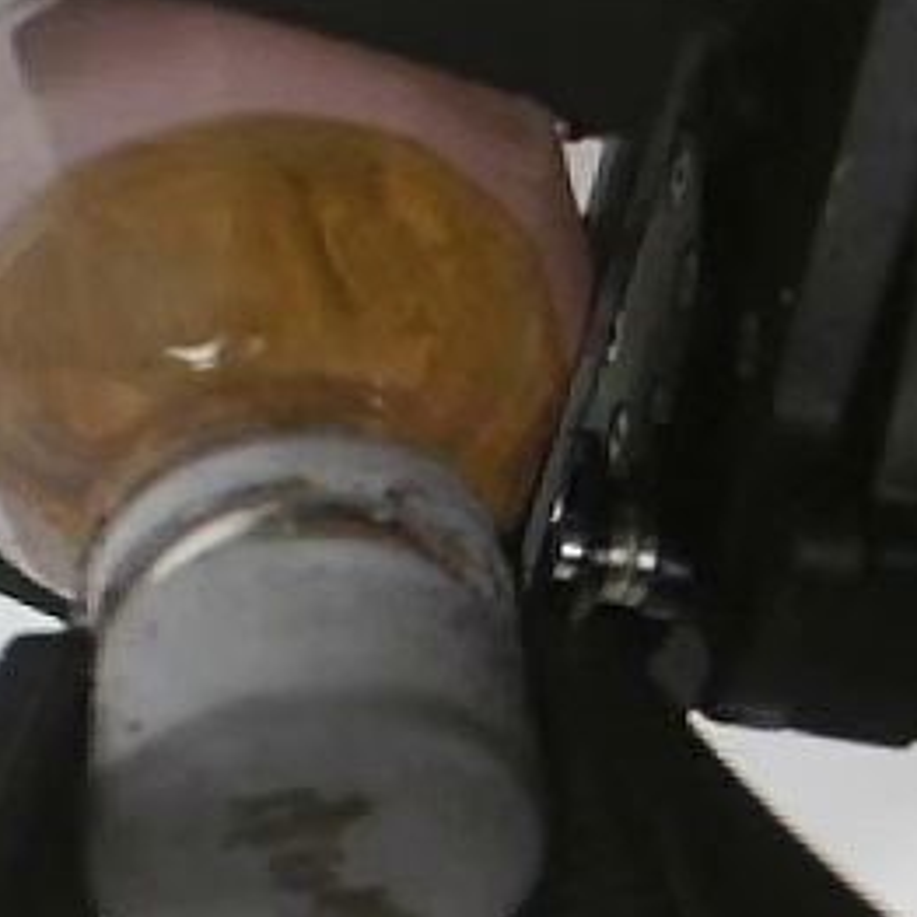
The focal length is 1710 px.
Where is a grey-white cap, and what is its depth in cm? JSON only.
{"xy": [313, 733], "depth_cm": 10.2}
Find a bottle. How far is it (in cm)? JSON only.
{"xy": [236, 285], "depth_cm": 12.5}
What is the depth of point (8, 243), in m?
0.129
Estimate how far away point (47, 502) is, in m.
0.133
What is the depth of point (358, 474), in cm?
11.6
